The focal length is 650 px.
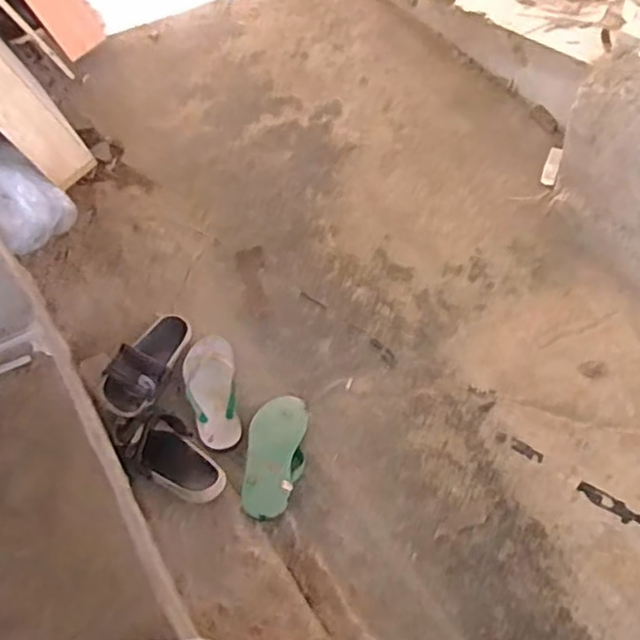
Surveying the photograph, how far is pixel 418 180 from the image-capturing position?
1.630 m

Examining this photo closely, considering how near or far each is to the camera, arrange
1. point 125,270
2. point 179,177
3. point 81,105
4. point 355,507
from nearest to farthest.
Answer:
point 355,507
point 125,270
point 179,177
point 81,105

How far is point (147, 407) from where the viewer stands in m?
1.212

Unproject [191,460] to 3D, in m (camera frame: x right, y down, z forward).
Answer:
(-0.221, 0.243, 1.123)

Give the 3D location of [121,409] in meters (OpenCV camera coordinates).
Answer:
(-0.367, 0.166, 1.208)

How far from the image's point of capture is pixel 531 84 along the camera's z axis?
5.728ft

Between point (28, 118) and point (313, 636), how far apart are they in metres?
1.123

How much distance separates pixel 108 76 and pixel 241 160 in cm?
56.4

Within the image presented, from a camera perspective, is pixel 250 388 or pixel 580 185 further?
pixel 580 185

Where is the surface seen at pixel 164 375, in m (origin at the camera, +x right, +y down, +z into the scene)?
(-0.294, 0.105, 1.235)

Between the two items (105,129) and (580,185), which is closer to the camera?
(580,185)

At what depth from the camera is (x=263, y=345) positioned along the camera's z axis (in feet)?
4.406

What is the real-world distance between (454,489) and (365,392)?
10.02 inches

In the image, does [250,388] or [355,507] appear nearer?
[355,507]

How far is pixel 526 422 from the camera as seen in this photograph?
47.55 inches

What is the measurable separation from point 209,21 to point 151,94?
412 mm

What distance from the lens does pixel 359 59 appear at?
1.931 metres

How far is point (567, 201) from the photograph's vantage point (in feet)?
4.881

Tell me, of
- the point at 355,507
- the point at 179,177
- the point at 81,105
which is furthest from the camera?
the point at 81,105

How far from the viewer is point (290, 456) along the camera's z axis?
3.799 ft

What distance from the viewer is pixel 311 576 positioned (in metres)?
1.053

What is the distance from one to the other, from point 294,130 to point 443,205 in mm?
471

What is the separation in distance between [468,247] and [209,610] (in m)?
0.932
